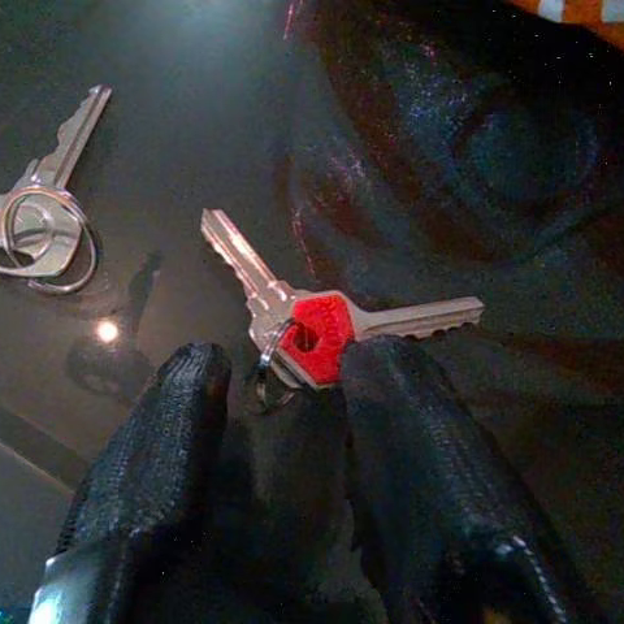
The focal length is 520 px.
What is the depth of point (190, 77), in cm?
15.5
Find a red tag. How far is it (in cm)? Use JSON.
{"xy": [319, 334], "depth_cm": 11.2}
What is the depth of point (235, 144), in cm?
14.7
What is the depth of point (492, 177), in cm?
14.7
